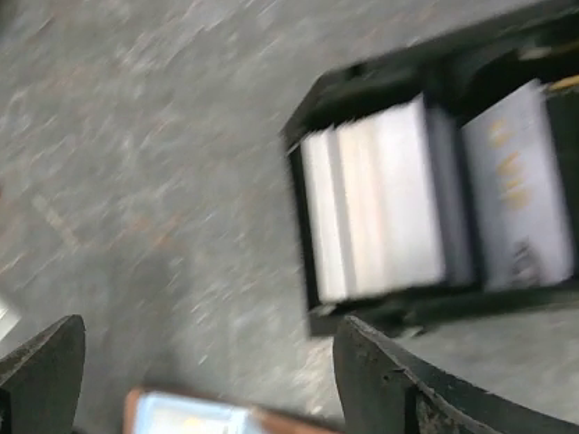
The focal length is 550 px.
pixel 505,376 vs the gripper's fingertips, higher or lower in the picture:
lower
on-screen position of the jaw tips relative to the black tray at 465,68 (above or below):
below
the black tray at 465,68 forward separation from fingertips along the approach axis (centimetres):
14
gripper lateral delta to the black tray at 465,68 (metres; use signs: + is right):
+0.12
